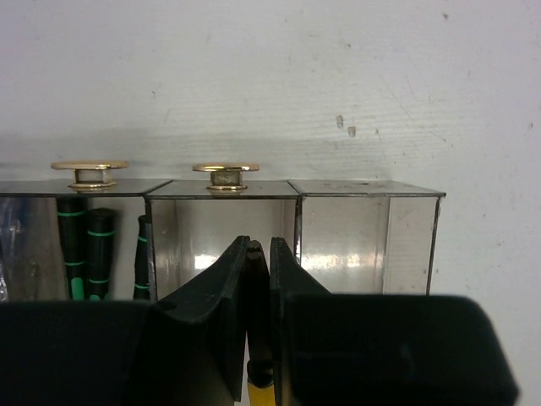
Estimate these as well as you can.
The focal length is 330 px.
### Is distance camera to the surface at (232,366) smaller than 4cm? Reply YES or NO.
NO

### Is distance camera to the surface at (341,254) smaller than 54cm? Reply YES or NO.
YES

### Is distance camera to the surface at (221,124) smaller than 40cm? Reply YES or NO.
YES

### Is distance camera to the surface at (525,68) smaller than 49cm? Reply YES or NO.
YES

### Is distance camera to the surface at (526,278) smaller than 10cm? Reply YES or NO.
NO

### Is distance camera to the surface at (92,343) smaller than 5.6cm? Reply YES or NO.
YES

